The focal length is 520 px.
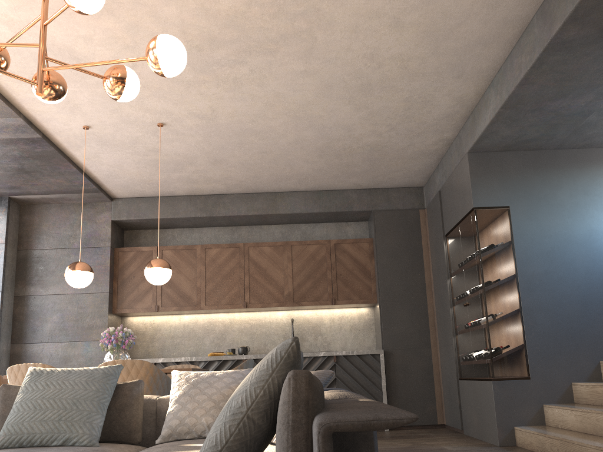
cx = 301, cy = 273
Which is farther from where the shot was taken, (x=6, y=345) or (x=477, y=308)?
(x=6, y=345)

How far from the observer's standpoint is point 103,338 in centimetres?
449

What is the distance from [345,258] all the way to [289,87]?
2855 mm

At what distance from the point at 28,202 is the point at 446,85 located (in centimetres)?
530

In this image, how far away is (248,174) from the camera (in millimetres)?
6192

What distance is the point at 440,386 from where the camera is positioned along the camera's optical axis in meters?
6.31

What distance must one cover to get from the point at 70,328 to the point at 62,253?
98 cm

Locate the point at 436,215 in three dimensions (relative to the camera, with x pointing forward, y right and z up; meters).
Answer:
(6.20, 1.61, 0.70)

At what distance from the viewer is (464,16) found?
141 inches

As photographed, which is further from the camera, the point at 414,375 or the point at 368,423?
the point at 414,375

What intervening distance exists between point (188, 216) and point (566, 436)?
4900 millimetres

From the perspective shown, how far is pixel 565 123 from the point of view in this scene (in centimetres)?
455

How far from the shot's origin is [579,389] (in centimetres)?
454

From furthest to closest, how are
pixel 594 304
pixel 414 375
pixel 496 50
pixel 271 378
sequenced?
pixel 414 375 → pixel 594 304 → pixel 496 50 → pixel 271 378

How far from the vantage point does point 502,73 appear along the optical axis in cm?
418

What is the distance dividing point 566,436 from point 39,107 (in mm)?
5019

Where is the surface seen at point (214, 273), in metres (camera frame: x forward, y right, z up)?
(6.75, -1.13, 0.00)

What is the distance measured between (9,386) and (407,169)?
4.81 m

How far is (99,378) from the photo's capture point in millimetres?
2756

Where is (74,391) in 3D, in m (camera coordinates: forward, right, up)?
(2.67, -1.17, -0.60)

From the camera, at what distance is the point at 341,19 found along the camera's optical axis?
3561mm

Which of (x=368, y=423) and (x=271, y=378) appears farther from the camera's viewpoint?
(x=271, y=378)

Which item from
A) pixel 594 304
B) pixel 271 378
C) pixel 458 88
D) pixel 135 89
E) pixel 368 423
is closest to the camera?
pixel 368 423
